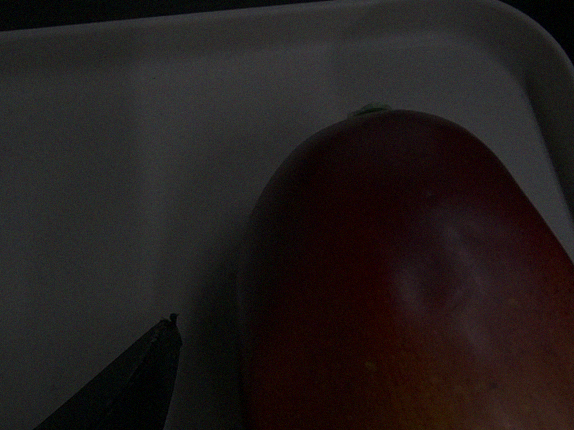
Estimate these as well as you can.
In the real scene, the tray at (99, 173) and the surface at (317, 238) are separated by 76 millimetres, point to point.
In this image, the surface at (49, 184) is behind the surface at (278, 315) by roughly 48 millimetres.
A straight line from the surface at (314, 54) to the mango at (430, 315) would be 97 millimetres long.
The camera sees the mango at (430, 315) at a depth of 61 millimetres.
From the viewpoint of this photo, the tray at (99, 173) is 119 millimetres away.
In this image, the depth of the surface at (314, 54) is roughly 133 millimetres.
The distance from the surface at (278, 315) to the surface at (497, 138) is 94 millimetres.
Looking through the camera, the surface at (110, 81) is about 127 millimetres away.
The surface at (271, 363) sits 68 millimetres from the camera.
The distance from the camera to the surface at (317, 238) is 69 millimetres.
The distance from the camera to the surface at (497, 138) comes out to 126 millimetres.
